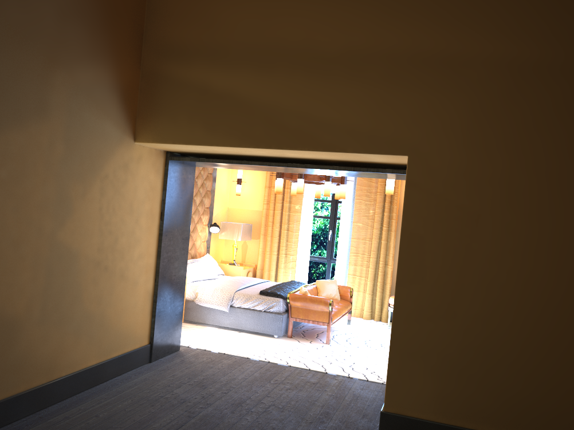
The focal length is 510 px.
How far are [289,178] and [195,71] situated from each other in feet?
9.31

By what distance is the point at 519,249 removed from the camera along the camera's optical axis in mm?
3693

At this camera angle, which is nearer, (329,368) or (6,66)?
(6,66)

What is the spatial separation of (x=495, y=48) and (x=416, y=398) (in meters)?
2.70

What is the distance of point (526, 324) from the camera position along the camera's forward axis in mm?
3663

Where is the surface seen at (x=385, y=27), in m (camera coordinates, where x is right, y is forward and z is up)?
(0.78, 4.04, 1.48)

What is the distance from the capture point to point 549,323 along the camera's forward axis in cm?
362

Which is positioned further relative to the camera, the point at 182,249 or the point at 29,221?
the point at 182,249

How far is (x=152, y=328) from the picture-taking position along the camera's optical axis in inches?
206

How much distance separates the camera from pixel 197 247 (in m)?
8.48

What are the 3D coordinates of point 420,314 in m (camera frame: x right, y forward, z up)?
(1.03, 3.89, -0.77)

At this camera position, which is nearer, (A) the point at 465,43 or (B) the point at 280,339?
(A) the point at 465,43

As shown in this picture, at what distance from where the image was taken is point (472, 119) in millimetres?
3818

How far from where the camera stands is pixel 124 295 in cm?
476

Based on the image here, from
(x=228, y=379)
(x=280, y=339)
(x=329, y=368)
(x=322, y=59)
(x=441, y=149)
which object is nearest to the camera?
(x=441, y=149)

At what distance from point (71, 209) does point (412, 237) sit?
2685 millimetres

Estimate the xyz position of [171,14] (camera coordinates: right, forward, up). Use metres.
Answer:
(-1.05, 4.64, 1.82)

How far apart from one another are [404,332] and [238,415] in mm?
1503

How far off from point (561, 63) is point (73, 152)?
3688mm

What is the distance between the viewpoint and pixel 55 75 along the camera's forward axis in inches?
147

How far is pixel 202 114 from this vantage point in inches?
178

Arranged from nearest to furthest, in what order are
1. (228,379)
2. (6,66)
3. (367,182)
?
(6,66), (228,379), (367,182)

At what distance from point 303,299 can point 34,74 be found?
4.28 meters
